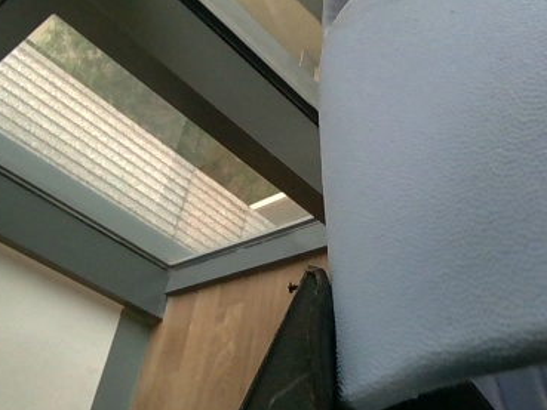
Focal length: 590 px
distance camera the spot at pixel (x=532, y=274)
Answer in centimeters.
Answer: 6.1 cm
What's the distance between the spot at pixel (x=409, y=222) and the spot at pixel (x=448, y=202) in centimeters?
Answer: 0.6 cm
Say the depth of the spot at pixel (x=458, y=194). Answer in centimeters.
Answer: 6.8 cm
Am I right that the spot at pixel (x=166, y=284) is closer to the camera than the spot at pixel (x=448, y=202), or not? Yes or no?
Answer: No
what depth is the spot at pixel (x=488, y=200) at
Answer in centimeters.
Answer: 6.5 cm
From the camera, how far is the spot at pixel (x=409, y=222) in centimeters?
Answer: 7.2 cm
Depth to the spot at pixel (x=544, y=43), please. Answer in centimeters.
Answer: 6.8 cm
